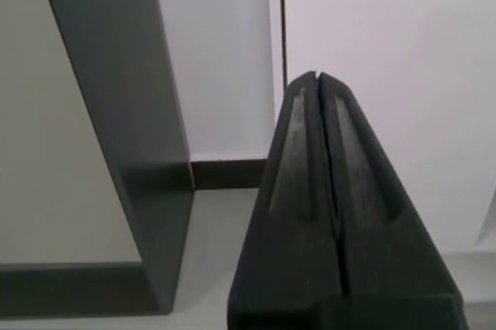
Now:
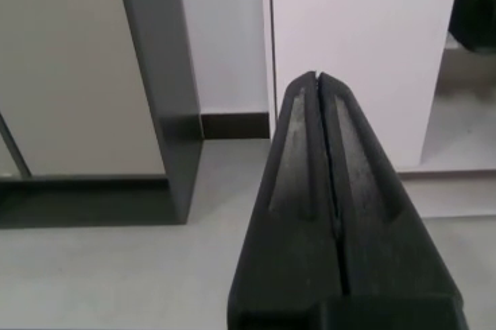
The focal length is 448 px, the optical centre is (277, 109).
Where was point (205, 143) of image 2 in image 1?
[197, 195]
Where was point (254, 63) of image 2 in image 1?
[255, 104]
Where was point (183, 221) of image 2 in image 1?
[168, 310]
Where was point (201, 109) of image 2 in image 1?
[190, 155]
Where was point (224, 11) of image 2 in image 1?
[217, 41]
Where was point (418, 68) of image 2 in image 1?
[487, 131]
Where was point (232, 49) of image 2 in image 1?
[228, 86]
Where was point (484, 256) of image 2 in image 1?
out of view
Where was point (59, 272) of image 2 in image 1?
out of view
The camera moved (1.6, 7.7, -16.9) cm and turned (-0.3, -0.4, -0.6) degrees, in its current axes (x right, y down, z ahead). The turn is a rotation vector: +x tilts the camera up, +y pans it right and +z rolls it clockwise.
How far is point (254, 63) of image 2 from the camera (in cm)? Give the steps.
Same point in image 1: (255, 104)
Lens distortion: small
With the camera's turn undone = (255, 104) rotated by (0.3, 0.4, 0.6) degrees = (258, 101)
Disparity in y = 101 - 63 = 38 px
Pixels from centre = 101 - 109 = -8 px
Depth = (focal length * move down - pixels from centre * move ahead) / disparity = (448 * 7.7 - (-8) * (-16.9)) / 38 = (3449.6 - 135.2) / 38 = 3314.4 / 38 = 87.2 cm
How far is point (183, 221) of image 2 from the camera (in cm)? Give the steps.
Same point in image 1: (168, 310)
Lens distortion: small
With the camera's turn undone = (168, 310) rotated by (0.3, 0.4, 0.6) degrees = (169, 306)
Disparity in y = 306 - 221 = 85 px
Pixels from centre = 306 - 109 = 197 px
Depth = (focal length * move down - pixels from centre * move ahead) / disparity = (448 * 7.7 - 197 * (-16.9)) / 85 = (3449.6 - (-3329.3)) / 85 = 6778.9 / 85 = 79.8 cm
